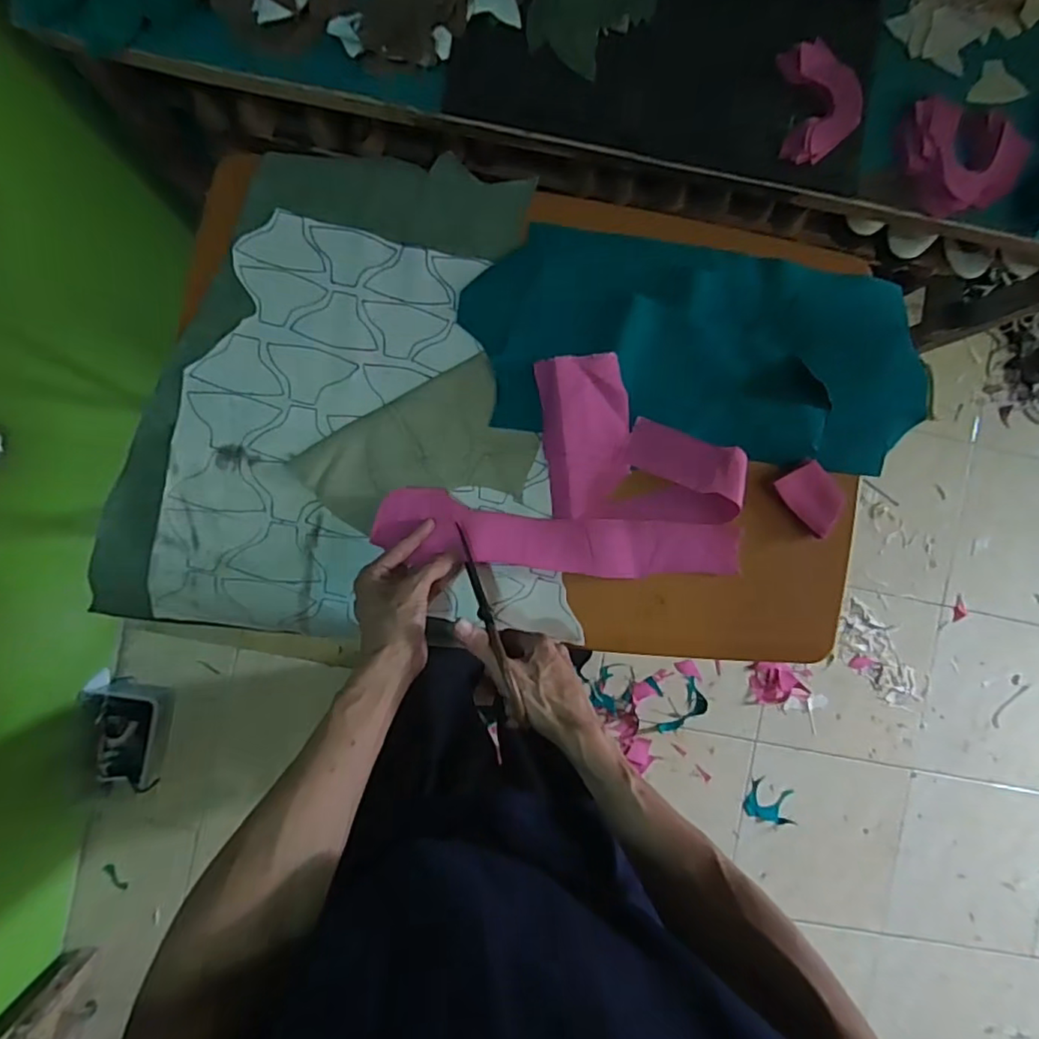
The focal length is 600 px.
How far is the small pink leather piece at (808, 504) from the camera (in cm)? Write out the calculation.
Edge pixels: (783, 474), (832, 530)
Physical size ≈ 8.1 cm
Size in the image = sqrt((832 - 783)^2 + (530 - 474)^2) = 74 px
Distance from the camera = focal length * physical size / size in the image = 600 * 8.1 / 74 = 65.7 cm
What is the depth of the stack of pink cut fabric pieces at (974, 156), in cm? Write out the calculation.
Edge pixels: (901, 152), (1031, 152)
Physical size ≈ 17.0 cm
Size in the image = 1031 - 901 = 130 px
Distance from the camera = focal length * physical size / size in the image = 600 * 17.0 / 130 = 78.5 cm
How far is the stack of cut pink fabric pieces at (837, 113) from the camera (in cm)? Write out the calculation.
Edge pixels: (817, 38), (817, 163)
Physical size ≈ 15.9 cm
Size in the image = 163 - 38 = 125 px
Distance from the camera = focal length * physical size / size in the image = 600 * 15.9 / 125 = 76.3 cm
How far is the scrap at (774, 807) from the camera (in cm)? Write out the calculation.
Edge pixels: (744, 794), (793, 793)
Physical size ≈ 11.6 cm
Size in the image = sqrt((793 - 744)^2 + (794 - 793)^2) = 49 px
Distance from the camera = focal length * physical size / size in the image = 600 * 11.6 / 49 = 142.0 cm
